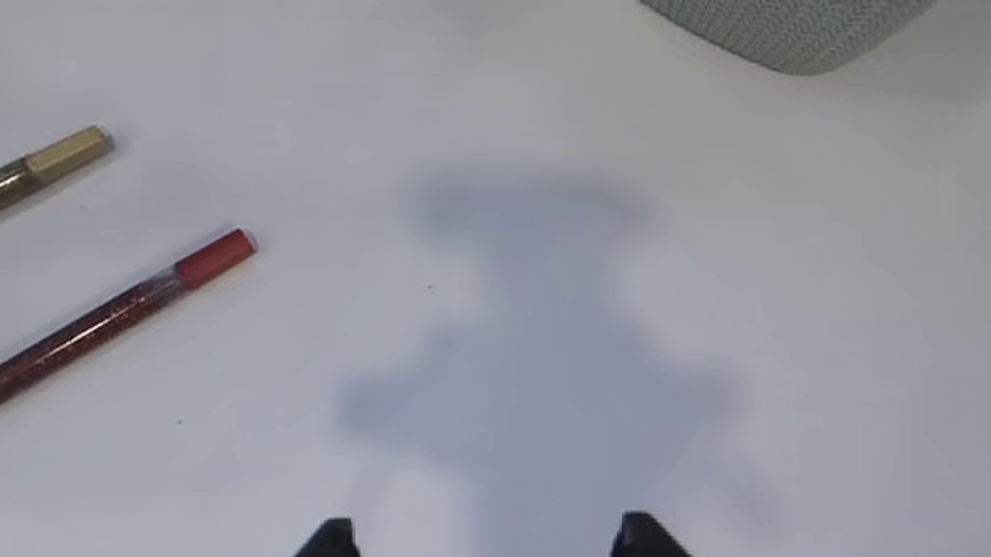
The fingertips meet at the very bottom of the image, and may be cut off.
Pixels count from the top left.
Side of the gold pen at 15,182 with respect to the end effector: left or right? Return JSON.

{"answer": "left"}

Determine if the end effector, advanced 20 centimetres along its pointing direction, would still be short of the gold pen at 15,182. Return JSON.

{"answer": true}

